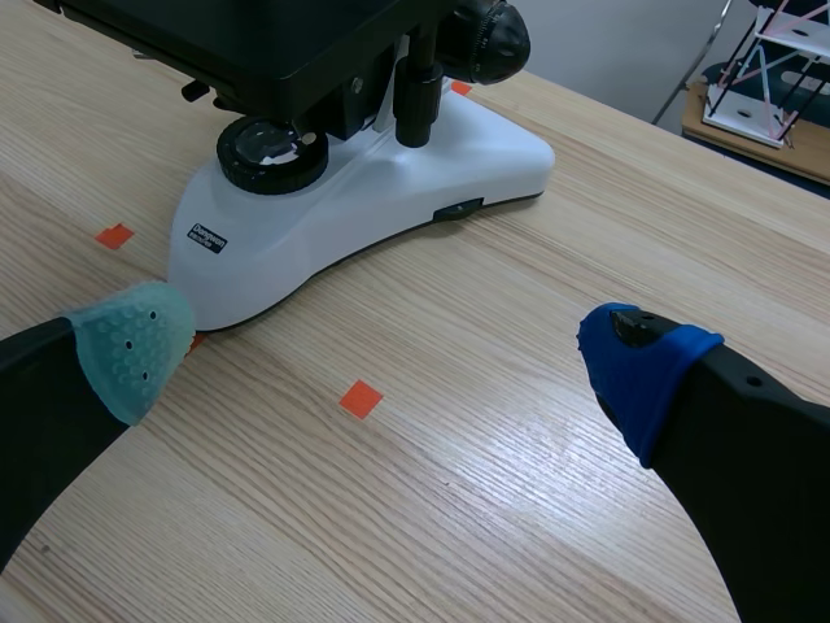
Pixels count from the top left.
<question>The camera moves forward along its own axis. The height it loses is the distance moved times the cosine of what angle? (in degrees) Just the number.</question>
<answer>33</answer>
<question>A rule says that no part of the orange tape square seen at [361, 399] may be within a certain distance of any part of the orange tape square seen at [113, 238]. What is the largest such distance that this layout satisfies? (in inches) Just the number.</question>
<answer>7.7</answer>
